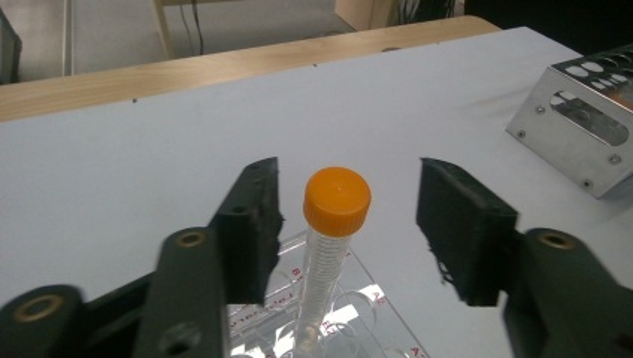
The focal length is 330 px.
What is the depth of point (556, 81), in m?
0.279
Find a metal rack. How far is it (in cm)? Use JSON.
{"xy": [590, 127], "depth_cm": 27.2}
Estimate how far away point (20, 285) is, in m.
0.188
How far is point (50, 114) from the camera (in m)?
0.288
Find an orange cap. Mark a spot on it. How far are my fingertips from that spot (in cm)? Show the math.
Where the fingertips would meet: pixel (345, 184), depth ≈ 11.2 cm
Orange cap: pixel (336, 197), depth ≈ 9.9 cm
Ahead = object depth − fingertip depth = 9.9 − 11.2 = -1.3 cm
Right of the fingertips ≈ -0.4 cm
Down from the fingertips ≈ 0.4 cm
Straight-line distance = √(ahead² + right² + down²) = √((-1.3)² + (-0.4)² + 0.4²) = 1.4 cm
